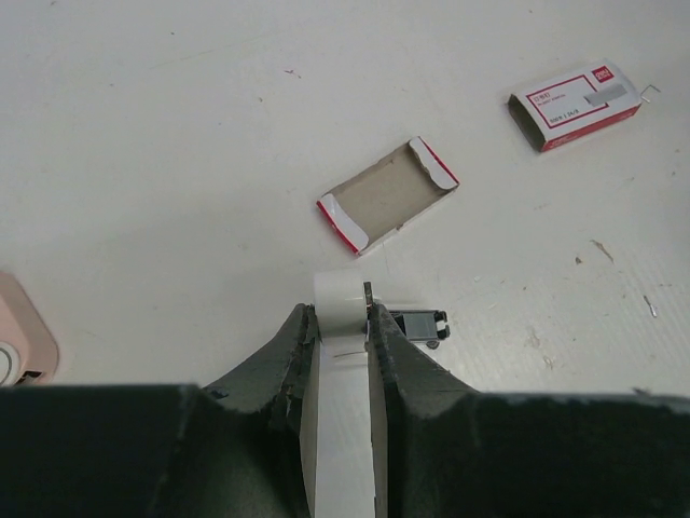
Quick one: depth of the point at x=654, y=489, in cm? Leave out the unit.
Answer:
2.9
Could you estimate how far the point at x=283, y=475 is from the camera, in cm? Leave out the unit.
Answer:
6.5
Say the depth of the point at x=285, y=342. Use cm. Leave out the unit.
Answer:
10.6
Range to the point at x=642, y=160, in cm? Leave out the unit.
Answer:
25.1
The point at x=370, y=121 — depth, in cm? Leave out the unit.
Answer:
25.9
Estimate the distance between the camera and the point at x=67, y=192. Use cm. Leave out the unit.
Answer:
24.5
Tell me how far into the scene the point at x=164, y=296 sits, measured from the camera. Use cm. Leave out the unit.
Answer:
22.6
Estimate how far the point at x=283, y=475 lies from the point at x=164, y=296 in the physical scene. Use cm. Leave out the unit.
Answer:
18.4
